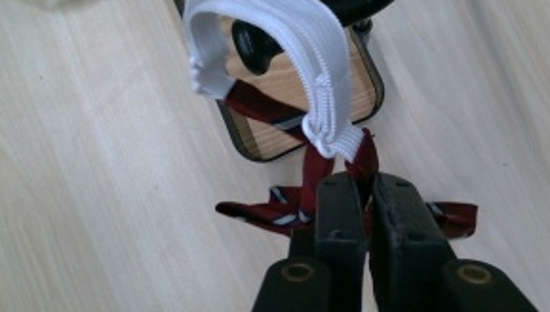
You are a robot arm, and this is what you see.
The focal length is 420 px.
Need the farther of the point at [257, 78] and the point at [288, 269] from the camera. Answer in a sentence.
Answer: That's the point at [257, 78].
The point at [212, 307]: less than 200 mm from camera?
Answer: No.
Tell me the distance from the viewpoint to the point at [37, 244]. Measure in millimeters. A rough figure will do. Tell me briefly.
Answer: Depth: 303 mm.
Where along the depth axis is the point at [147, 236], counting from the camera? Measure in millimeters. A rough figure will do. Tell me briefly.
Answer: Somewhere near 294 mm.
i need the depth for the point at [406, 82]
Measure in millimeters. A rough figure will do. Answer in a sentence.
Answer: The point at [406, 82] sits about 278 mm away.
How far does the point at [406, 82] sit from the point at [145, 168]? Measure in millimeters. A rough figure will do. Tell me briefly.
Answer: About 189 mm, straight-line.
At what distance from the camera does the point at [145, 168] appear? Measure in millimeters. A rough figure will do. Tell me briefly.
Answer: Close to 297 mm.
